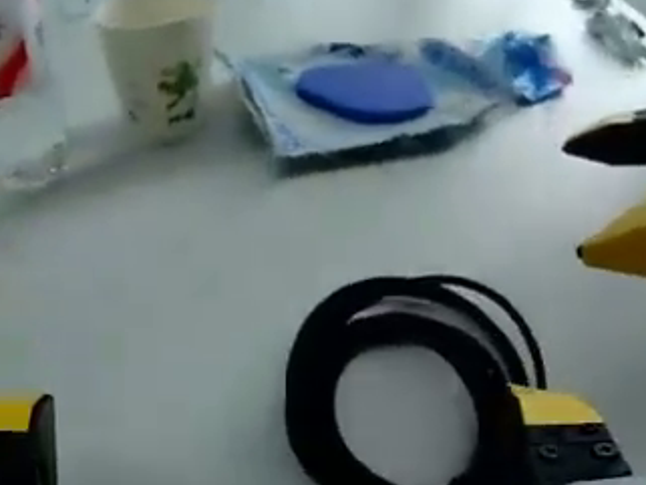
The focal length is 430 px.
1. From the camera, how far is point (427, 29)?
~41.4 centimeters
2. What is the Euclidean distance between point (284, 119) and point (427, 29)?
~26.4 centimeters
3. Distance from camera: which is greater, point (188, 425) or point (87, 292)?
Point (87, 292)
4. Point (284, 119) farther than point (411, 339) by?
~6.8 centimeters
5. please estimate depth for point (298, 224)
~21.6 centimeters
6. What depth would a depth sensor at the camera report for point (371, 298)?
~18.9 centimeters
